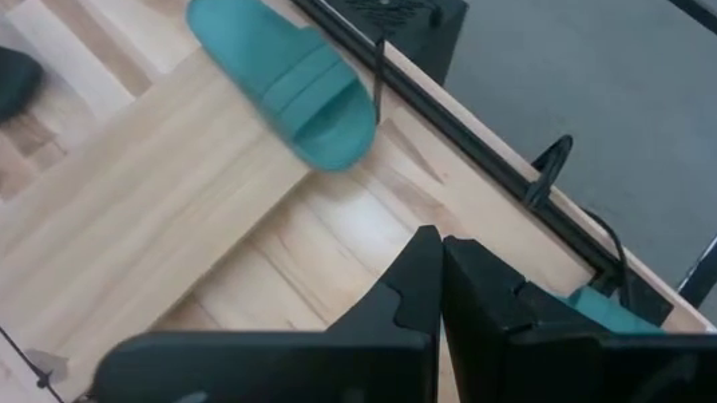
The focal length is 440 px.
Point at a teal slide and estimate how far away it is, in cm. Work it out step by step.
Position in the image: (278, 59)
Endpoints: (250, 100), (323, 37)
Apparent size = √((323 − 250)² + (100 − 37)²) = 96 px
True size ≈ 9.7 cm
Distance = focal length × true size ÷ apparent size = 440 × 9.7 ÷ 96 = 44.5 cm
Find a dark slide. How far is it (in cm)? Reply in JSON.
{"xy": [4, 72], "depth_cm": 49.1}
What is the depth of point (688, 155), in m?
1.396
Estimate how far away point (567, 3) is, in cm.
157.1
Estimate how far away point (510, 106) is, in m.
1.435
